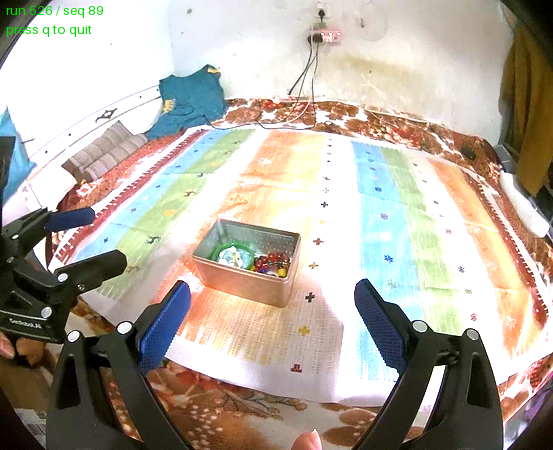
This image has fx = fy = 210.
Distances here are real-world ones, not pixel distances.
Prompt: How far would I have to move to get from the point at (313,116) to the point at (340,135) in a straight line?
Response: 21.3 cm

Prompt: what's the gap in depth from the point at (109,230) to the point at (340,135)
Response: 38.1 cm

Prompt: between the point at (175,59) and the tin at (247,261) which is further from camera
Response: the point at (175,59)

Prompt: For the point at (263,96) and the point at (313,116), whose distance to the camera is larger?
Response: the point at (263,96)

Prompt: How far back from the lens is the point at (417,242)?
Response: 37.6 cm

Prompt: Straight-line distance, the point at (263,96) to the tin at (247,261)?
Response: 107.9 cm

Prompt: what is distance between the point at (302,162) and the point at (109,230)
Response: 55.9 cm

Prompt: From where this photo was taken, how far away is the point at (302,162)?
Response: 60.4 cm

